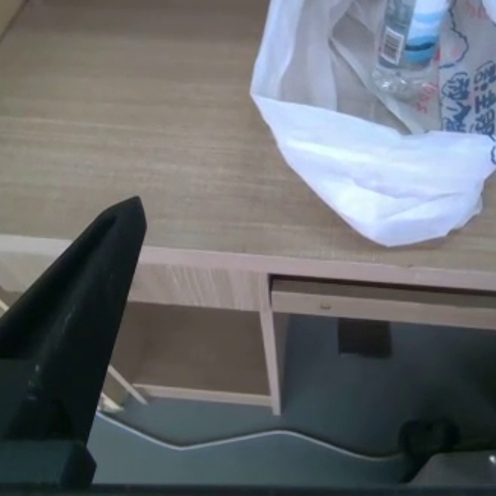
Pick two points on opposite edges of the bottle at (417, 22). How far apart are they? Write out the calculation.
Real size ≈ 4.8 cm
Edges: (385, 15), (440, 27)
Size in the image = sqrt((440 - 385)^2 + (27 - 15)^2) = 56 px
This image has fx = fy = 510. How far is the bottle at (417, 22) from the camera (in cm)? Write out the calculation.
Depth = focal length * real size / size in the image = 510 * 4.8 / 56 = 43.7 cm
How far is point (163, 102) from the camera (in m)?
0.487
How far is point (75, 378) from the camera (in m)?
0.091
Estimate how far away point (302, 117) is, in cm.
36.0
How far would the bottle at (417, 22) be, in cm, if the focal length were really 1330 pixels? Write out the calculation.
Depth = focal length * real size / size in the image = 1330 * 4.8 / 56 = 114.0 cm
